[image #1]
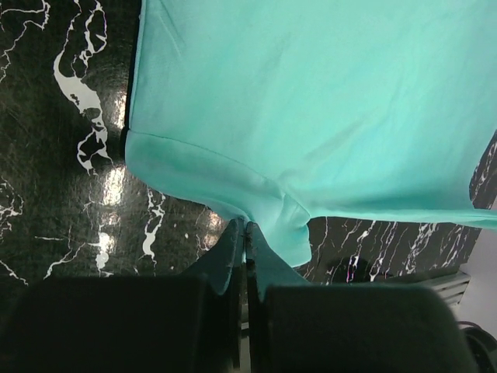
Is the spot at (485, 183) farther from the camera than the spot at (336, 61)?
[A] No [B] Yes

[B]

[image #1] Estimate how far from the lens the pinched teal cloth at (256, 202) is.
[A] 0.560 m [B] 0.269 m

[B]

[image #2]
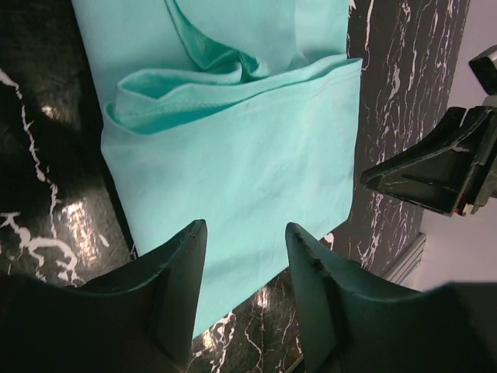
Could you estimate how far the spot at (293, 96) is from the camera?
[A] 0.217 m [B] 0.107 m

[A]

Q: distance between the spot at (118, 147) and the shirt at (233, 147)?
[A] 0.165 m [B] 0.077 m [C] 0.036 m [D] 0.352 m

[B]

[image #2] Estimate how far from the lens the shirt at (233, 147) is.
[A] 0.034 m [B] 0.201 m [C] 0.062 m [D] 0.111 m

[B]

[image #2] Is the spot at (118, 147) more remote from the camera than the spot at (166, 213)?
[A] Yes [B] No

[B]

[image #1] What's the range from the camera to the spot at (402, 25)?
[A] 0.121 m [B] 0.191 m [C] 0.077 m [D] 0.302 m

[D]

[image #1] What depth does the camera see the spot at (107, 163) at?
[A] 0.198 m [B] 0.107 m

[A]

